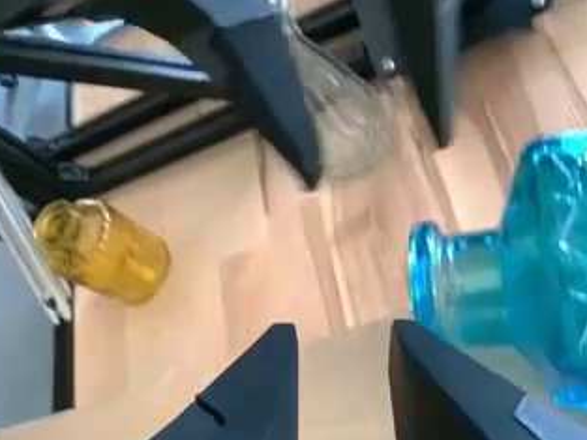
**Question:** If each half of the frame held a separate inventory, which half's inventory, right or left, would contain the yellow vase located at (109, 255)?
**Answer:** Left

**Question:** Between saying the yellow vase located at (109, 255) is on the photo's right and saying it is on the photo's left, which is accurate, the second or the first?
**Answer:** The second

